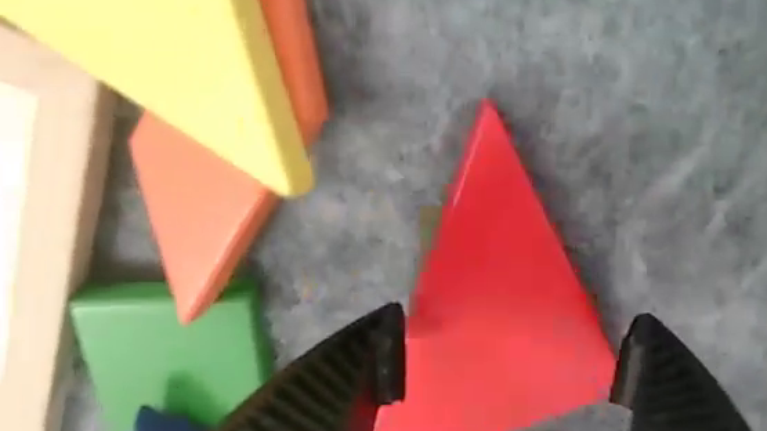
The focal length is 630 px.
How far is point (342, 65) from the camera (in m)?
0.11
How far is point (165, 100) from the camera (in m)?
0.10
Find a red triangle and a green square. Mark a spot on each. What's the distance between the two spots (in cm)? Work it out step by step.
Red triangle: at (507, 351), depth ≈ 13.0 cm
Green square: at (198, 369), depth ≈ 13.0 cm
Difference in the image plane ≈ 6.4 cm
Depth difference = 13.0 - 13.0 = 0.0 cm
Straight-line distance = √(difference in the image plane² + depth difference²) = √(6.4² + 0.0²) = 6.4 cm
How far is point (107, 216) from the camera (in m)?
0.13
